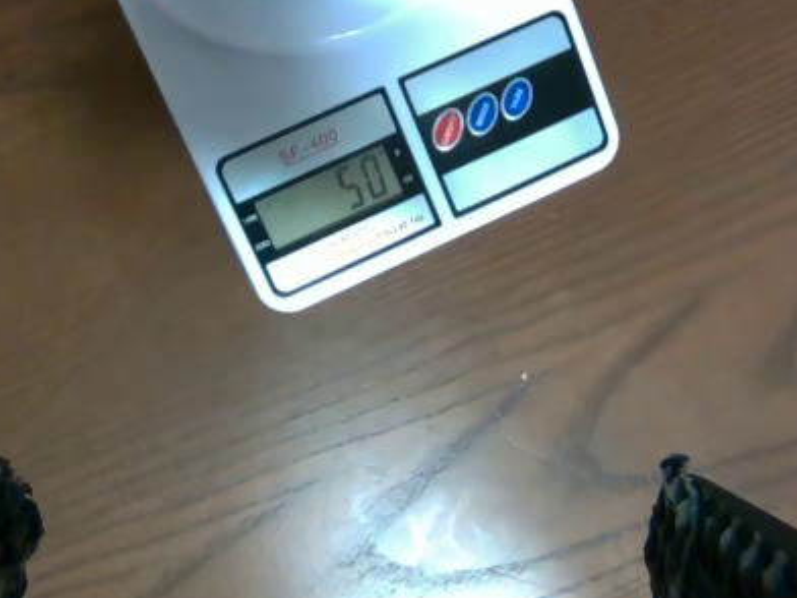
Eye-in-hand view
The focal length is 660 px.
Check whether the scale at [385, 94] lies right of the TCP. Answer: Yep.
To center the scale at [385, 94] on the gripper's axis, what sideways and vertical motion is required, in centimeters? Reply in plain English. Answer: Aligning the claw with the scale at [385, 94] in the gripper's frame takes 1.4cm to the right and 2.7cm up.
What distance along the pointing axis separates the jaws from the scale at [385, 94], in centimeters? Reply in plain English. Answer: Measured along the approach axis, the fingertips are short of the scale at [385, 94] by 17.3cm.
